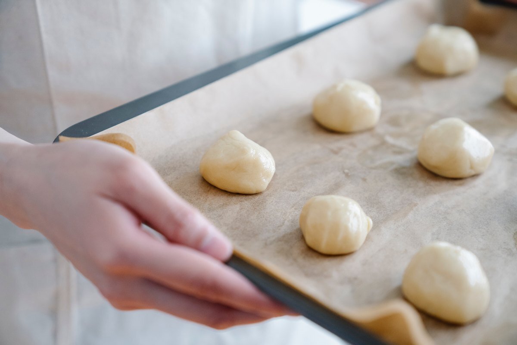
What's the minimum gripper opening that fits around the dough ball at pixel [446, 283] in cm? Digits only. 4.5
